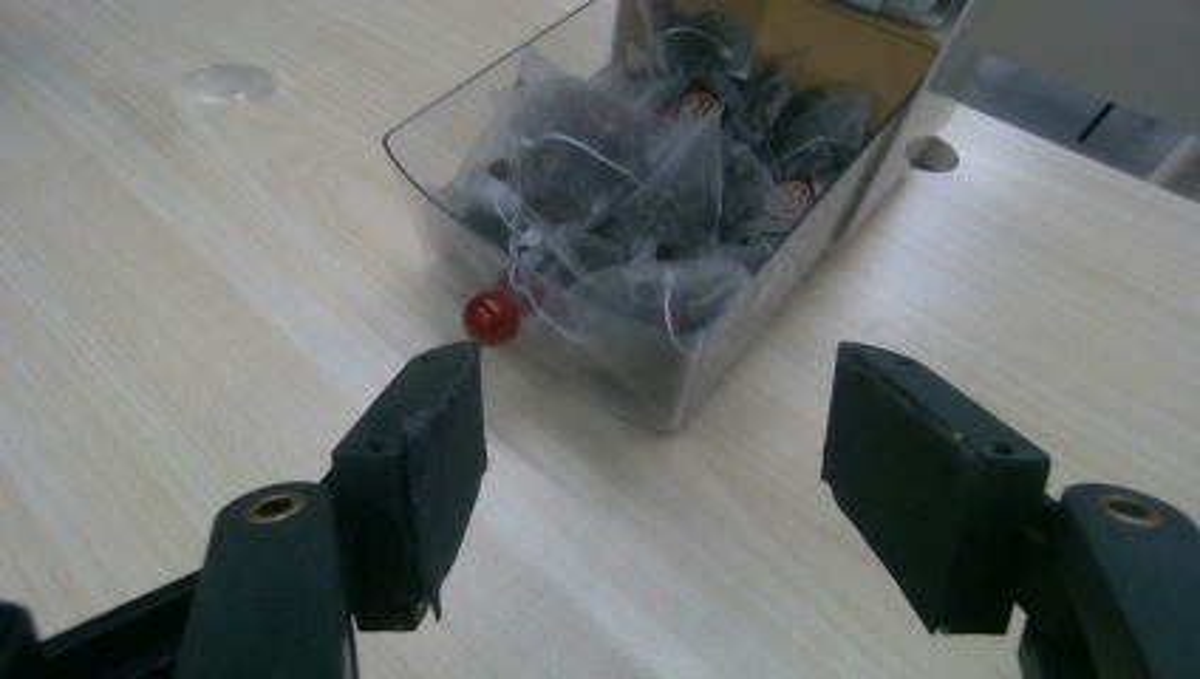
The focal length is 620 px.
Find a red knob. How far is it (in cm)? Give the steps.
Pixel: (488, 318)
Edge pixels: (474, 295), (514, 335)
Size in pixels = sqrt((514 - 474)^2 + (335 - 295)^2) = 57 px
Real size: about 1.7 cm
Distance from the camera = focal length * real size / size in pixels = 620 * 1.7 / 57 = 18.5 cm
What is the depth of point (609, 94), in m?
0.204
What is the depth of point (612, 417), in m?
0.208
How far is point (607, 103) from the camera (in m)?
0.200
